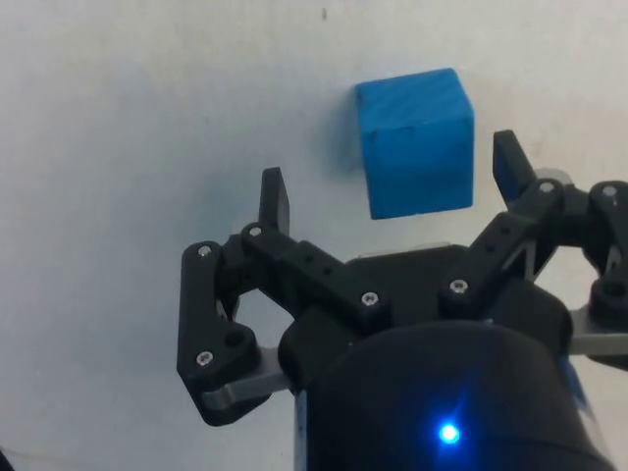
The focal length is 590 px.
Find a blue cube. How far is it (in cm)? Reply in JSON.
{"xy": [417, 140], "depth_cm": 26.1}
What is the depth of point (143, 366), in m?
0.44
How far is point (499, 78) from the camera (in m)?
0.30
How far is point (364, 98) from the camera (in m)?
0.28
